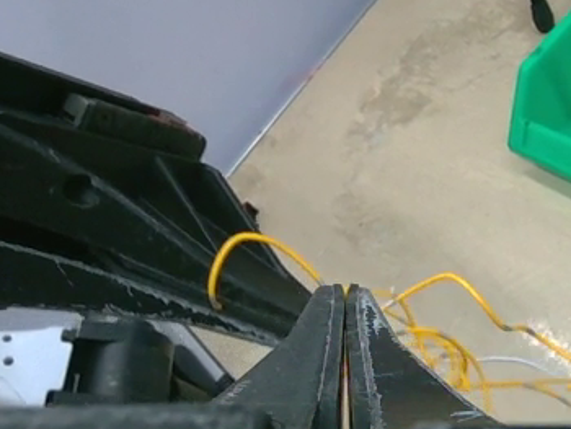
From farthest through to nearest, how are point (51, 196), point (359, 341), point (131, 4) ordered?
point (131, 4) > point (51, 196) > point (359, 341)

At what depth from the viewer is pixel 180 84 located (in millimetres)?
733

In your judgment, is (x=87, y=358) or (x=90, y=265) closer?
(x=90, y=265)

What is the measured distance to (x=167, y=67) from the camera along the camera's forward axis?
72.0 centimetres

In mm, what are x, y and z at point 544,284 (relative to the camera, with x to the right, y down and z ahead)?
(182, 49, 434)

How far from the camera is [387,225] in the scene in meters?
0.553

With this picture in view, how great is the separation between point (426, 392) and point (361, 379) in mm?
10

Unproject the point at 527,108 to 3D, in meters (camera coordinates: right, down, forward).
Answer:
(0.178, -0.078, 0.457)

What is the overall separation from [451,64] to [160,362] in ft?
1.263

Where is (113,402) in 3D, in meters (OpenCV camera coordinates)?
(-0.112, 0.123, 0.431)

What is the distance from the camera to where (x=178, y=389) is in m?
0.497

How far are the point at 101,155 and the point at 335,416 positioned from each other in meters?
0.133

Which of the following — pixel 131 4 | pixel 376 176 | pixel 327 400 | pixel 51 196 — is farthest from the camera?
pixel 131 4

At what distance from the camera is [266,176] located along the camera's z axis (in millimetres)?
696

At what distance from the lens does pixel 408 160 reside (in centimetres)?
58.0

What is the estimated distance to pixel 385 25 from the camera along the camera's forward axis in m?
0.715

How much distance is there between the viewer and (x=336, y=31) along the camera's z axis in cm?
80.4

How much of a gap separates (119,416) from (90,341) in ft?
1.453

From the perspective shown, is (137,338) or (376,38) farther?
(376,38)

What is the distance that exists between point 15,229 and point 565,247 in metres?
0.379

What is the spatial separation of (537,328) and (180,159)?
30.7cm

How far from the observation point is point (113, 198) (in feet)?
0.569

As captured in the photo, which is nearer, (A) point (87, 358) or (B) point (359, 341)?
(B) point (359, 341)
